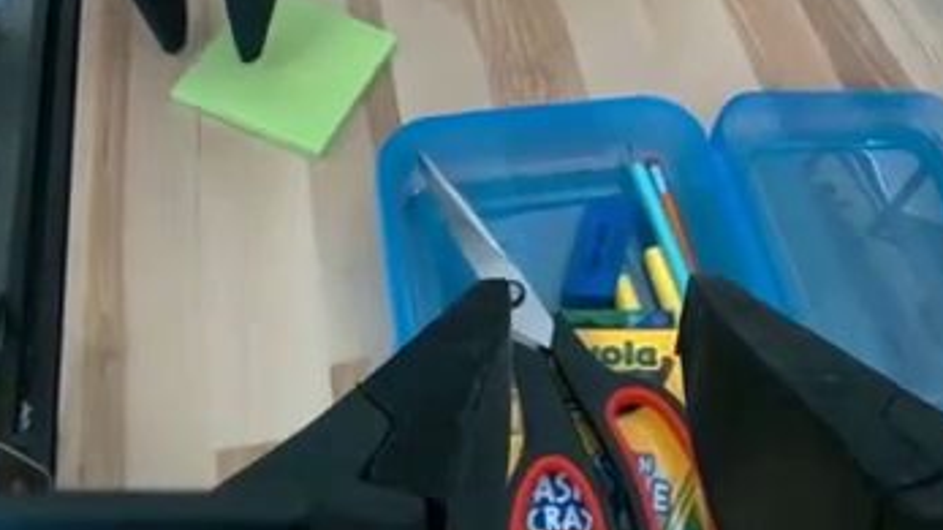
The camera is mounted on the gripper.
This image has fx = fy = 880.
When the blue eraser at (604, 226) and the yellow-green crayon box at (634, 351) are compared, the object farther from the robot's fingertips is the blue eraser.
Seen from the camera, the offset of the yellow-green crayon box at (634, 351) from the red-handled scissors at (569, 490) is 0.026m to the right, 0.038m up and 0.033m forward.
